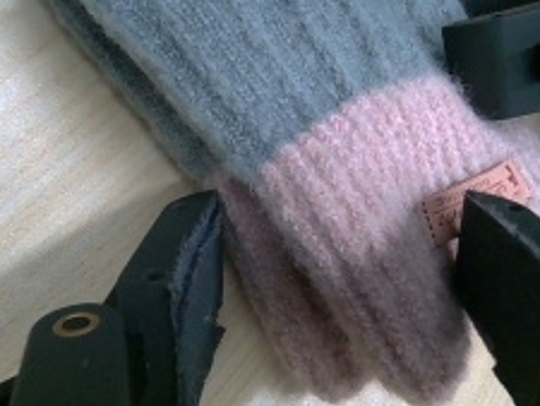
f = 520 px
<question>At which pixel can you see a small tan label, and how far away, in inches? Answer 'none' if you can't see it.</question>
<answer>(505, 178), 4.6 in</answer>
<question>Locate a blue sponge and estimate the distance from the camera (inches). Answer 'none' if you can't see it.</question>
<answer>none</answer>
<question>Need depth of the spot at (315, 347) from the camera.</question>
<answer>4.2 in</answer>
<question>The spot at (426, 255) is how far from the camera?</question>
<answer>3.8 in</answer>
